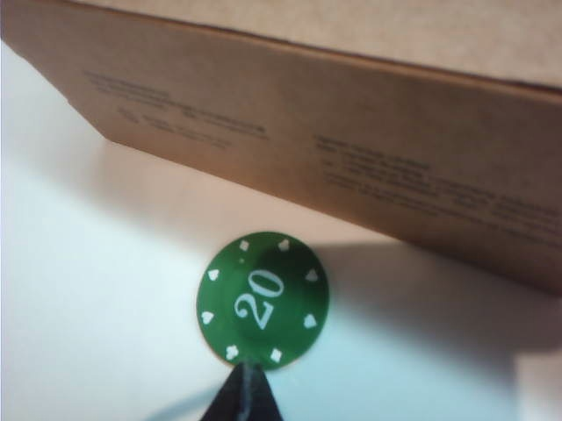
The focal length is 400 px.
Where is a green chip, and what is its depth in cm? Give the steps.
Location: (262, 299)
Edges: (199, 288), (327, 311)
Span in pixels = √((327 − 199)² + (311 − 288)²) = 130 px
Actual span ≈ 3.9 cm
Depth = focal length × actual span ÷ span in pixels = 400 × 3.9 ÷ 130 = 12.0 cm
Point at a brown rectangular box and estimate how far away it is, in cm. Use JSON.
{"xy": [352, 132], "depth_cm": 7.3}
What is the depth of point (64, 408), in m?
0.116
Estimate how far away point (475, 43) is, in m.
0.052
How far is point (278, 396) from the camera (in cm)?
10.3
